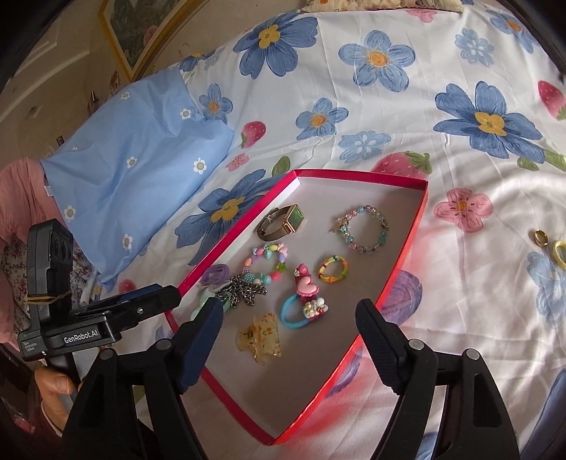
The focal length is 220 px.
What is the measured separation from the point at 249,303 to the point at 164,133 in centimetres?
78.6

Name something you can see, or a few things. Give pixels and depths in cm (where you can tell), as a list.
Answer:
- pastel bead bracelet [268,265]
- pink heart clip [305,288]: 19.3 cm
- shallow red box [420,209]: 18.1 cm
- watch [281,220]
- crystal bead bracelet [364,230]
- metal chain [242,291]

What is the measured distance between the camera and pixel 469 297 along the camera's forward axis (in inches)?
5.19

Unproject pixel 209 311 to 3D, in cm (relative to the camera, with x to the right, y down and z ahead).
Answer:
(-3.7, 3.4, 9.7)

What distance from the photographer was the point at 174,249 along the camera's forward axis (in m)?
0.42

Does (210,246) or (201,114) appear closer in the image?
(210,246)

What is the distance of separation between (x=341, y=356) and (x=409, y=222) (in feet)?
0.50

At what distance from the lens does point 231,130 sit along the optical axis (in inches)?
26.73

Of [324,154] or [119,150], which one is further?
[119,150]

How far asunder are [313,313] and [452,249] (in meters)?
0.15

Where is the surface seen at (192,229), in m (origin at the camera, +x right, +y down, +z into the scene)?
(-0.209, -0.028, 0.448)

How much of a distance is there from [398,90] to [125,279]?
780 millimetres

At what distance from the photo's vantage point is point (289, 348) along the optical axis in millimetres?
172

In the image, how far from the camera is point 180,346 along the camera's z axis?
0.07 meters

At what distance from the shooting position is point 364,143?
39.8 cm

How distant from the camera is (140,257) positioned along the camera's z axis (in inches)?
18.32

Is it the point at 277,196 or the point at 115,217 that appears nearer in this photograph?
the point at 277,196

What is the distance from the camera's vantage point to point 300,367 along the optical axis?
154 millimetres
